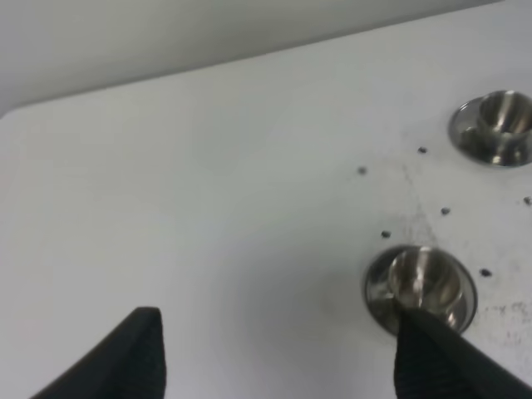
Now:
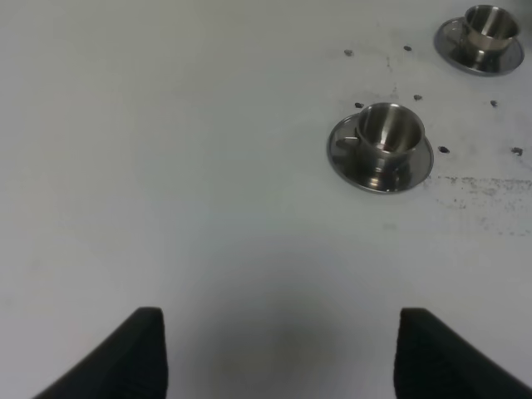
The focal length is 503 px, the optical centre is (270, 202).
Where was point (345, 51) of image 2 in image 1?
[358, 170]
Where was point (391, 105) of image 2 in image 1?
[421, 249]
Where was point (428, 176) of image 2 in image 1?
[475, 313]
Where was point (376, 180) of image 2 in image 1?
hidden
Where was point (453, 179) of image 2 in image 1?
[502, 309]
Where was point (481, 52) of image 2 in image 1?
[502, 144]
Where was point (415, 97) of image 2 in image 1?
[442, 211]
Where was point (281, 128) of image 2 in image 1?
[313, 281]
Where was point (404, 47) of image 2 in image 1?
[419, 150]
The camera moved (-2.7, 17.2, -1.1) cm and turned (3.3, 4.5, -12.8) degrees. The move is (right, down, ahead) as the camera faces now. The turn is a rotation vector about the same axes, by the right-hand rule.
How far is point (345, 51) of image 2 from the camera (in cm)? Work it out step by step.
Same point in image 1: (358, 170)
Lens distortion: small
Corrected for the turn = (358, 170) rotated by (-3.3, -4.5, 12.8) degrees = (320, 215)
Shift in y = 215 − 51 = 164 px
Pixels from centre = 215 − 202 = 13 px
Depth = (focal length × move down − pixels from centre × move ahead) ÷ shift = (503 × 17.2 − 13 × (-1.1)) ÷ 164 = (8651.6 − (-14.3)) ÷ 164 = 8665.9 ÷ 164 = 52.8 cm
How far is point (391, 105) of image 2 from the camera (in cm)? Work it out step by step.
Same point in image 1: (421, 249)
Lens distortion: small
Corrected for the turn = (421, 249) rotated by (-3.3, -4.5, 12.8) degrees = (363, 305)
Shift in y = 305 − 105 = 200 px
Pixels from centre = 305 − 202 = 103 px
Depth = (focal length × move down − pixels from centre × move ahead) ÷ shift = (503 × 17.2 − 103 × (-1.1)) ÷ 200 = (8651.6 − (-113.3)) ÷ 200 = 8764.9 ÷ 200 = 43.8 cm
